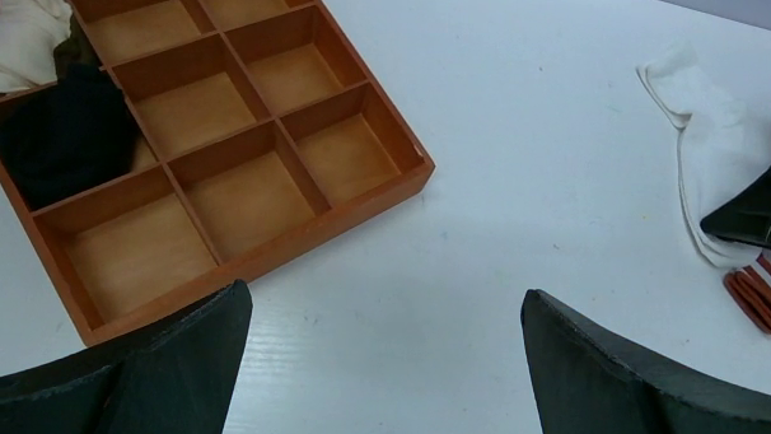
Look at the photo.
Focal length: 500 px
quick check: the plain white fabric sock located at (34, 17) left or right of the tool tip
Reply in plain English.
To bring the tool in line with the plain white fabric sock located at (34, 17), nudge it left.
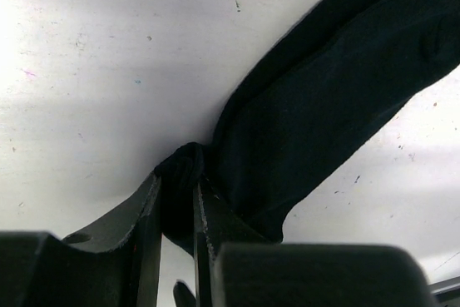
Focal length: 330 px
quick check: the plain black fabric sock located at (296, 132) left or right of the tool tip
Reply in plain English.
To bring the tool in line with the plain black fabric sock located at (296, 132), nudge it right.
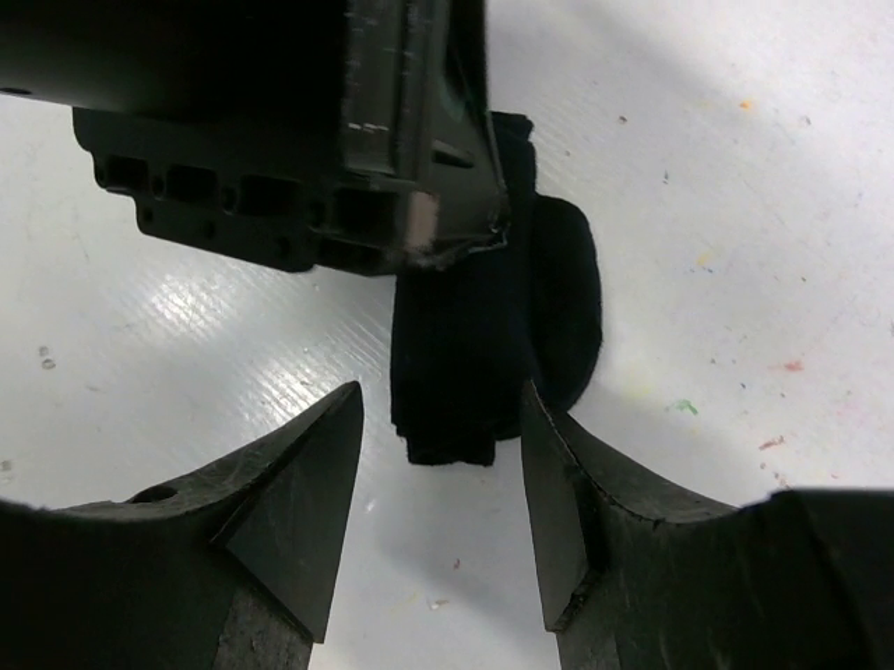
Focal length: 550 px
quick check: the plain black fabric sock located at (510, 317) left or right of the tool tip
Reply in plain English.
To bring the tool in line with the plain black fabric sock located at (510, 317), nudge it right.
